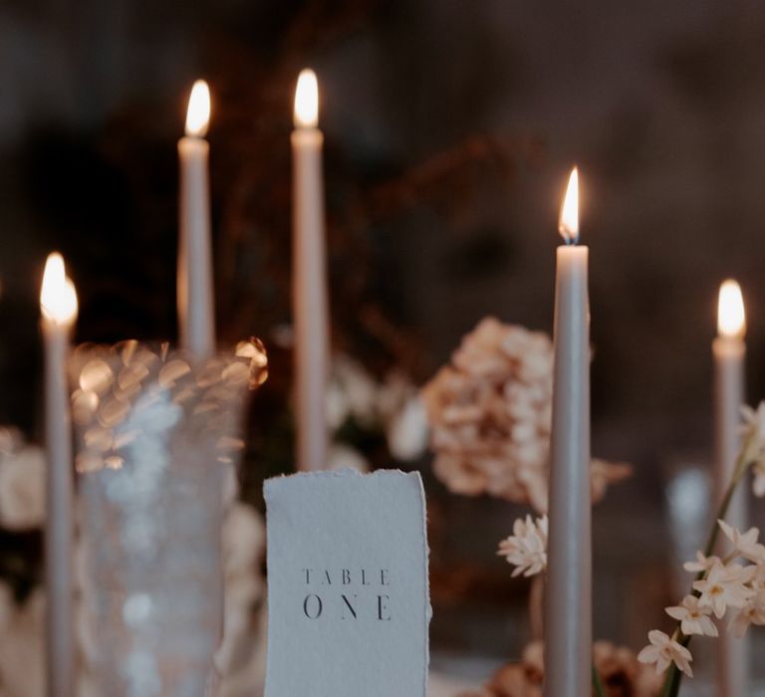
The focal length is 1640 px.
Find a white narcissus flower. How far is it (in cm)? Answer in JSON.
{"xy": [526, 547], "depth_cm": 74.5}
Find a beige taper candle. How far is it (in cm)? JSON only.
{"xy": [310, 282], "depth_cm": 90.5}
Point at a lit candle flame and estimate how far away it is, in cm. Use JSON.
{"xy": [570, 210], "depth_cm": 73.6}
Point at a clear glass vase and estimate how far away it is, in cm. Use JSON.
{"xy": [155, 509], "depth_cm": 74.2}
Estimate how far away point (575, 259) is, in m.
0.687
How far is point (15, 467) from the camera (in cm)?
112.1
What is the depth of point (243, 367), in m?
0.762
